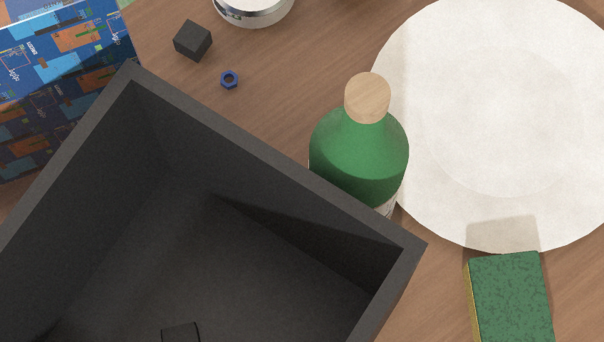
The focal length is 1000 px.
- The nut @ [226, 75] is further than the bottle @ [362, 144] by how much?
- roughly 10.7 inches
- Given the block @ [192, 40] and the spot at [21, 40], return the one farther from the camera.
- the block @ [192, 40]
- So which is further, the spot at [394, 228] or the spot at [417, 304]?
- the spot at [417, 304]
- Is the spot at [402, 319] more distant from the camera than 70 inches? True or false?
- false
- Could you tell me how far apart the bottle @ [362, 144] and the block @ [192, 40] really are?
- roughly 12.5 inches
